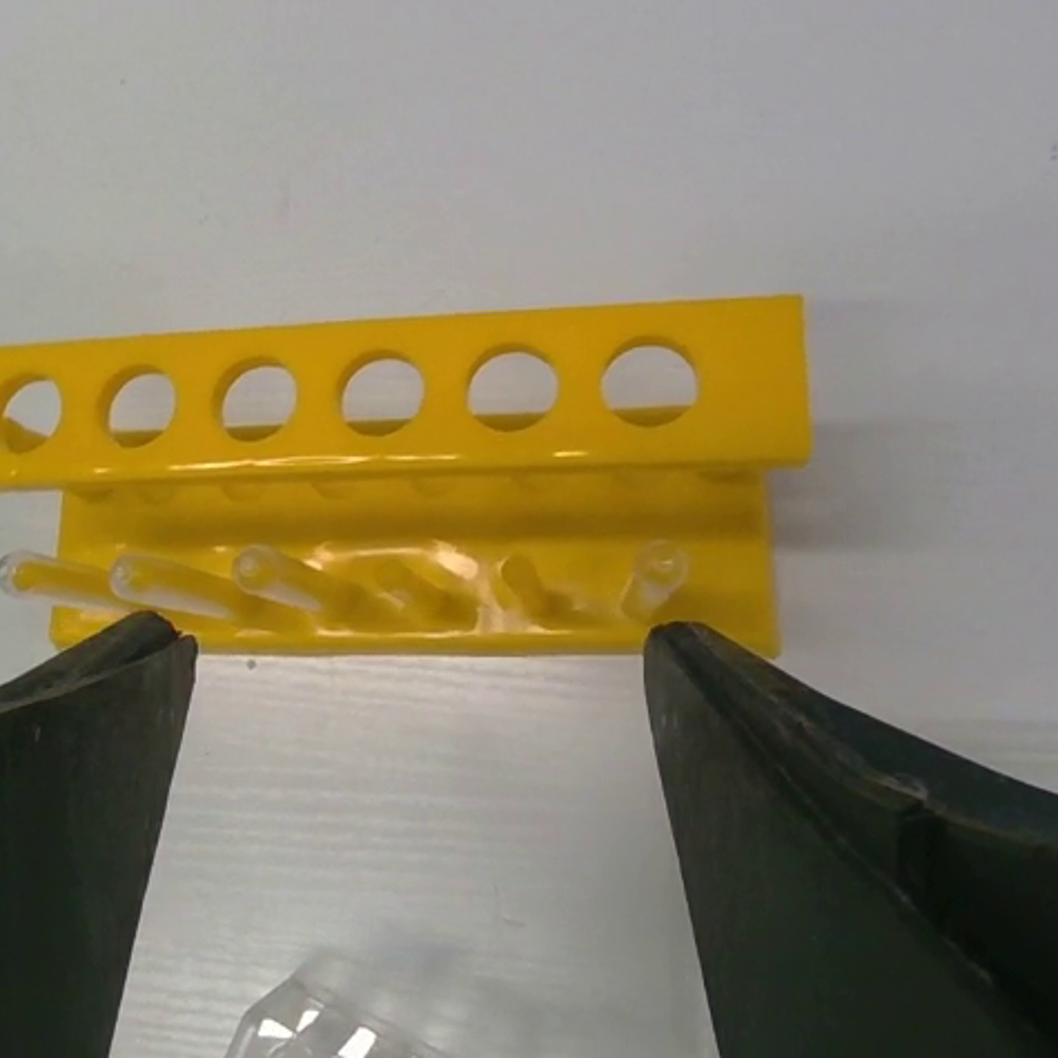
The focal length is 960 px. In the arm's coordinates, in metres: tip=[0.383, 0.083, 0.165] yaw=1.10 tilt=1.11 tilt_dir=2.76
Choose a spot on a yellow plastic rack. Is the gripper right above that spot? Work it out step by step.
Yellow plastic rack: pixel (324, 451)
Spot straight below the gripper: (514, 688)
Gap right in the image ~ -0.036 m
Gap up in the image ~ 0.051 m
Image right, in the arm's axes = (cos(yaw), sin(yaw)) = (cos(1.10), sin(1.10)) = (0.454, 0.891)
Image up, in the arm's axes = (-sin(yaw), cos(yaw)) = (-0.891, 0.454)
Move = gap right * image right + gap up * image up = -0.036 * (0.454, 0.891) + 0.051 * (-0.891, 0.454) = (-0.062, -0.009) m
New position = tip + move = (0.383, 0.083) + (-0.062, -0.009) = (0.321, 0.074) m
Distance to move = sqrt((-0.062)**2 + (-0.009)**2) = 0.063 m
Lined up (within 0.02 m)? 0.063 >= 0.02, so no
